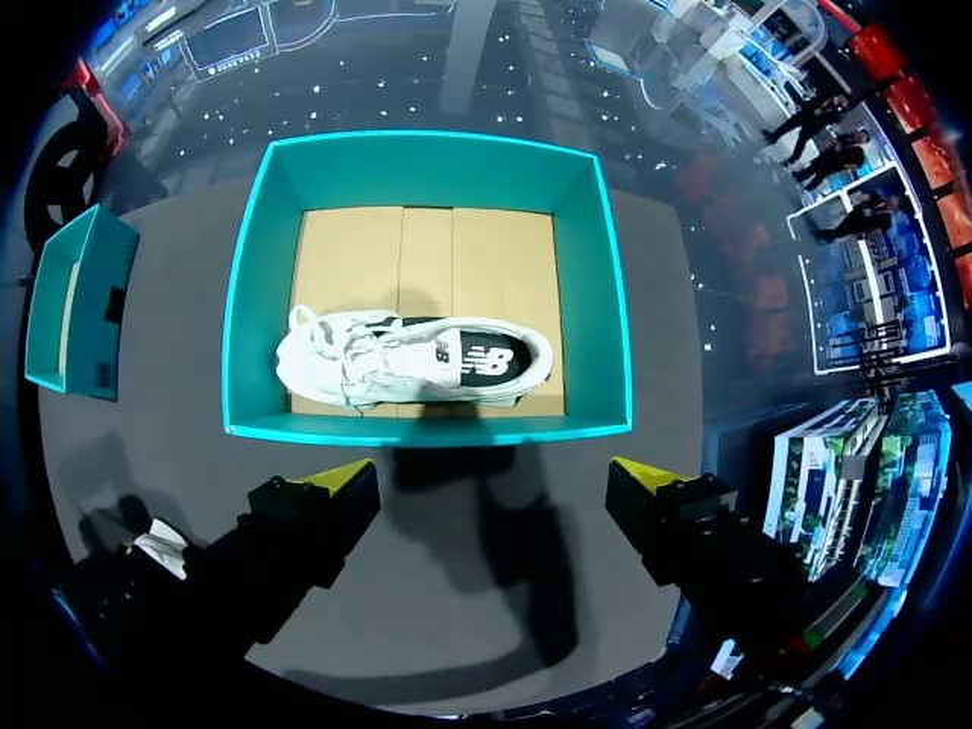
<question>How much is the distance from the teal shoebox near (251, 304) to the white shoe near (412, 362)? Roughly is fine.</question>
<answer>approximately 17 cm</answer>
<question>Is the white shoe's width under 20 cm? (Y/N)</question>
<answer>Y</answer>
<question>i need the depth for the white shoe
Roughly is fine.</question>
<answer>approximately 28 cm</answer>
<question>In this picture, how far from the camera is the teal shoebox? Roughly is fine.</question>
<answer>approximately 25 cm</answer>
